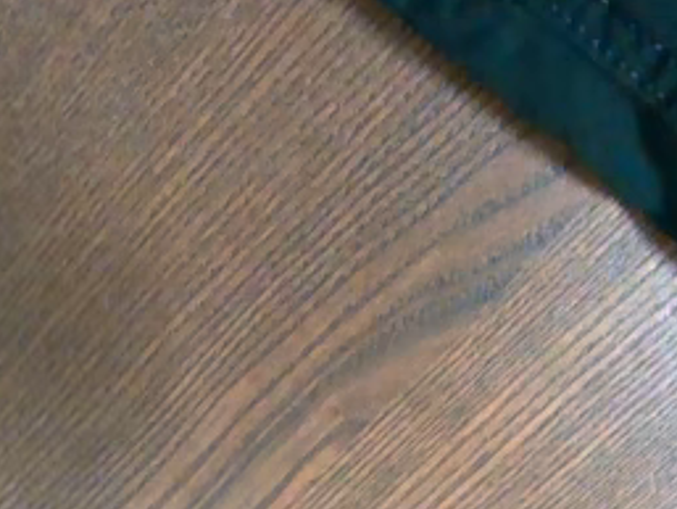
How far away from the viewer does the point at column 472, row 72 sit?

I'd say 7.4 in.

Give me the depth of the point at column 185, row 465.

It's 7.9 in away.

What is the distance between the camera and the point at column 493, row 441?

Looks like 7.7 in.

Is the camera more than 4 in away from the point at column 546, row 149?

Yes.

Need depth of the point at column 630, row 6 from the camera.

It's about 7.3 in away.

distance camera the point at column 399, row 14

The camera is 7.4 in from the point at column 399, row 14.

i need the depth for the point at column 183, row 167

7.6 in or so.

how far between the point at column 493, row 441 and the point at column 472, row 72

About 3.2 in, straight-line.

